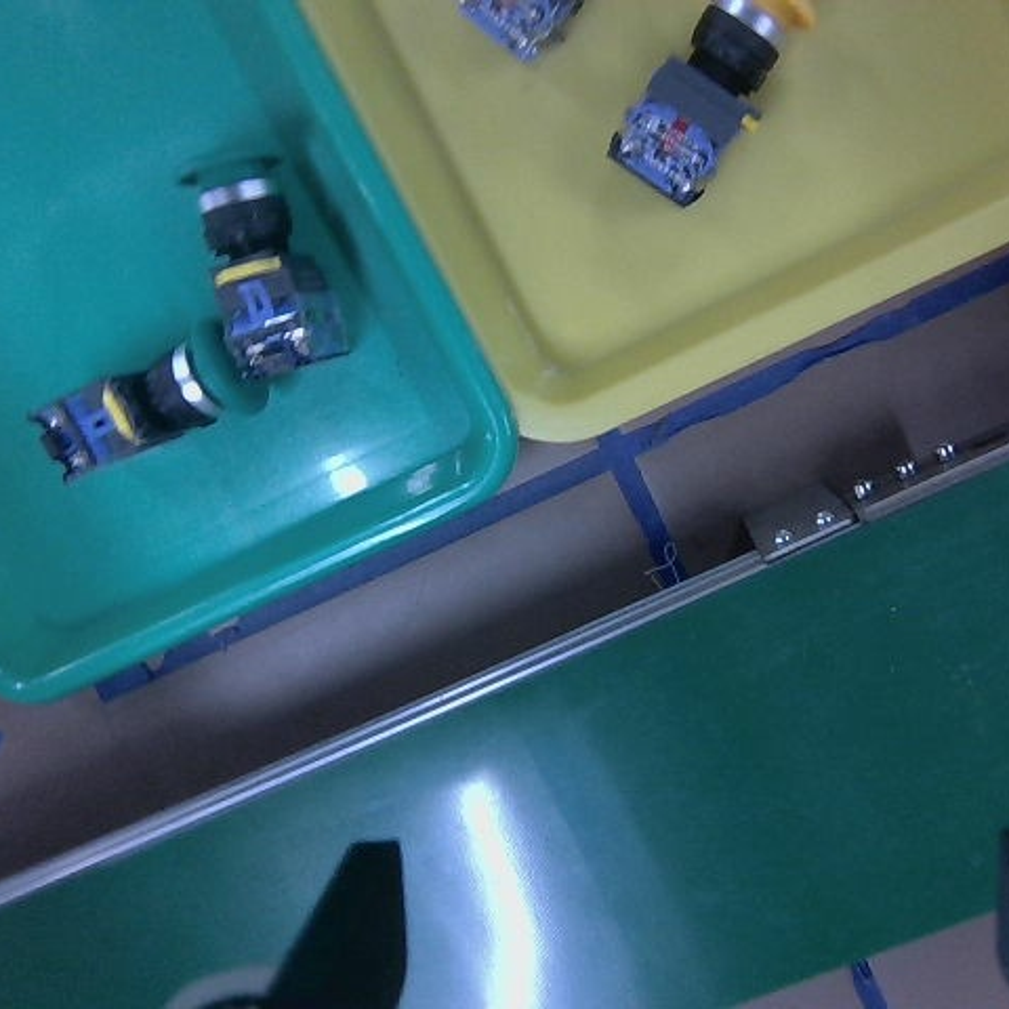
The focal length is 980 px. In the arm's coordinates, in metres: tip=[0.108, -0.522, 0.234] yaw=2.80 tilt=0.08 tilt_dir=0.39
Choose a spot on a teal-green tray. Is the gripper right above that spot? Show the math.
Teal-green tray: at (87, 104)
Spot straight below the gripper: (689, 592)
Error right in the image ~ -0.220 m
Error up in the image ~ 0.176 m
Image right, in the arm's axes = (cos(yaw), sin(yaw)) = (cos(2.80), sin(2.80)) = (-0.942, 0.335)
Image up, in the arm's axes = (-sin(yaw), cos(yaw)) = (-0.335, -0.942)
Move = error right * image right + error up * image up = -0.220 * (-0.942, 0.335) + 0.176 * (-0.335, -0.942) = (0.148, -0.239) m
New position = tip + move = (0.108, -0.522) + (0.148, -0.239) = (0.256, -0.761) m
Distance to move = sqrt(0.148**2 + (-0.239)**2) = 0.281 m
Lined up (within 0.02 m)? 0.281 >= 0.02, so no
